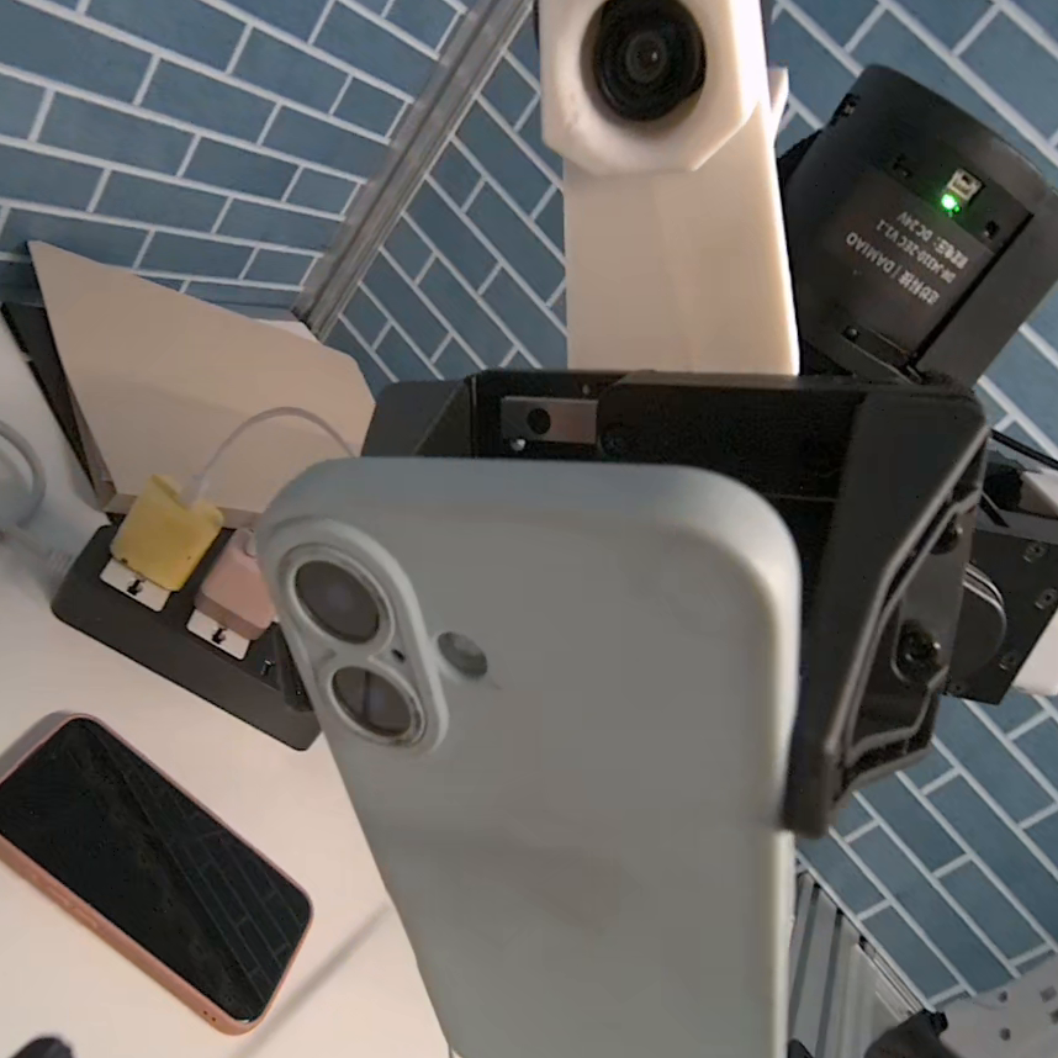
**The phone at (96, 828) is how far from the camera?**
Around 36.5 cm.

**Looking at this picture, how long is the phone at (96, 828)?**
Around 14.8 cm.

